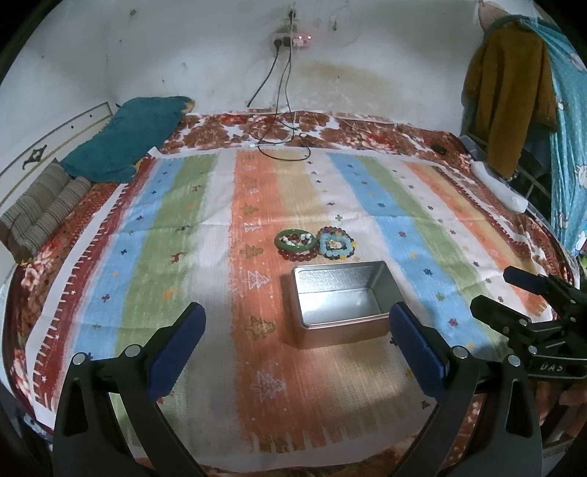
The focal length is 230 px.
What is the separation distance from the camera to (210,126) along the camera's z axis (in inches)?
33.05

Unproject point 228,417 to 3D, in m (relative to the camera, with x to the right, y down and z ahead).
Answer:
(-0.078, 0.199, 0.190)

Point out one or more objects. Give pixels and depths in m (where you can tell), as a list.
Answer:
- striped cloth (183, 257): 0.368 m
- teal pillow (128, 139): 0.583 m
- floral-patterned bed (330, 125): 0.947 m
- striped cushion (40, 206)
- empty silver metal tin (341, 305): 0.330 m

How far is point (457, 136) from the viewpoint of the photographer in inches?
44.34

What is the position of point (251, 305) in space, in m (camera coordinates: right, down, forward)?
(-0.066, 0.091, 0.313)

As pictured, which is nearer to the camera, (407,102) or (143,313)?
(143,313)

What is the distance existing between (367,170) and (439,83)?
3.050 ft

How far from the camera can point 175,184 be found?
21.46 inches

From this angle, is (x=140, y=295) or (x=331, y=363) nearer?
(x=331, y=363)

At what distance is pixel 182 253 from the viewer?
0.374 m

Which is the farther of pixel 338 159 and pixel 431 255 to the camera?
pixel 338 159

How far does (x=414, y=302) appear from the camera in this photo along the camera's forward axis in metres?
0.341

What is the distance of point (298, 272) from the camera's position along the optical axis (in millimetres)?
304

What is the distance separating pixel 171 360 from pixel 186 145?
88.3cm

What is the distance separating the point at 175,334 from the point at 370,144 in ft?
3.398

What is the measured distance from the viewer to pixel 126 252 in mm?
356

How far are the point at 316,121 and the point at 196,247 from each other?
847mm

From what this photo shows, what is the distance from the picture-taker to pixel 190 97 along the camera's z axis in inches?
33.63
